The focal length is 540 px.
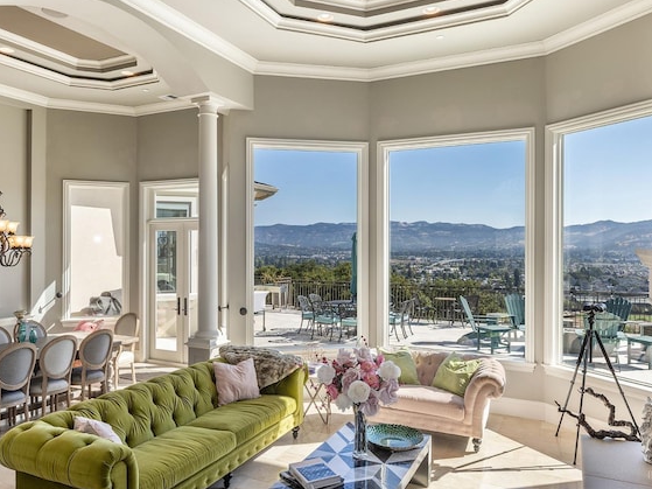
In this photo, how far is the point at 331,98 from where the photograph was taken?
230 inches

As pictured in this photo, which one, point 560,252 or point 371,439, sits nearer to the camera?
point 371,439

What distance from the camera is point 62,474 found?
2.66 m

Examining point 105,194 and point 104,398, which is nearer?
point 104,398

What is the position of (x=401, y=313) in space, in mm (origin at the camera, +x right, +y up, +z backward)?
(821, -747, -5844)

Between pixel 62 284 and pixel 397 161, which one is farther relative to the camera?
pixel 62 284

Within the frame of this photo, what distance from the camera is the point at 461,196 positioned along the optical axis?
562 centimetres

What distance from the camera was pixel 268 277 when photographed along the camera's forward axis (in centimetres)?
586

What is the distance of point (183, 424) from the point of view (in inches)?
151

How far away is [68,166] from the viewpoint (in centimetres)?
708

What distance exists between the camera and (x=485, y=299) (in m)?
5.56

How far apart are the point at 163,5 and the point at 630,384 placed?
490 centimetres

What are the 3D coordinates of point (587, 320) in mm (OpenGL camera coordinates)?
(2312, -671, -4805)

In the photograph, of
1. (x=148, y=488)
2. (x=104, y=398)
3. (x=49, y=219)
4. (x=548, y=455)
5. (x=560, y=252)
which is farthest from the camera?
(x=49, y=219)

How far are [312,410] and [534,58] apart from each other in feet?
13.5

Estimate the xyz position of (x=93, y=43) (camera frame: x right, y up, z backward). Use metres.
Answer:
(-2.44, 2.10, -5.58)

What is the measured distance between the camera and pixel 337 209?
19.3 feet

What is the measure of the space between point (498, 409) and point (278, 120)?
3.72 metres

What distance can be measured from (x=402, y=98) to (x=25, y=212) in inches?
193

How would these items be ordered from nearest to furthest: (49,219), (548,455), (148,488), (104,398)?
(148,488), (104,398), (548,455), (49,219)

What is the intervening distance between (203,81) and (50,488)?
3.50 meters

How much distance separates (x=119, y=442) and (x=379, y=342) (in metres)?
3.35

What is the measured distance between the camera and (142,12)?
4.18 meters
